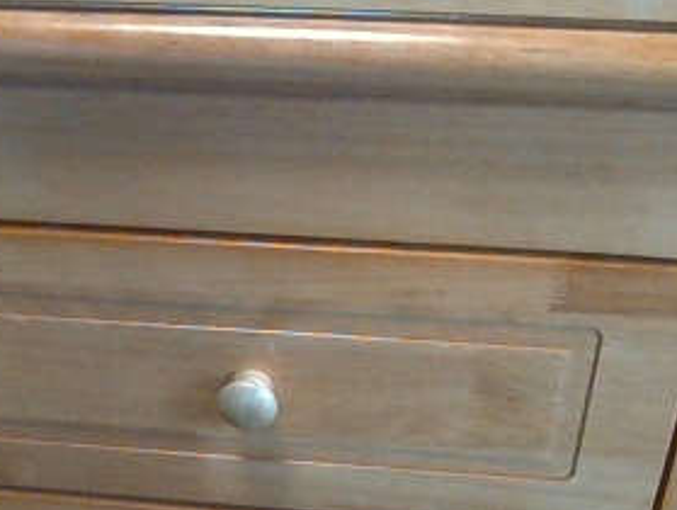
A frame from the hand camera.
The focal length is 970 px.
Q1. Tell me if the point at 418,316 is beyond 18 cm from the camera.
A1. yep

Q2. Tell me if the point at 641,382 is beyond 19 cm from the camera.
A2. yep

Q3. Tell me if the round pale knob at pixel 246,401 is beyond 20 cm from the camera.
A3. yep

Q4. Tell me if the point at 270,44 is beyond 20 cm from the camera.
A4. yep

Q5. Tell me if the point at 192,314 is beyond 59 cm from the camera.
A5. nope

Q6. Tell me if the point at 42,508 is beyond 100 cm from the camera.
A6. nope

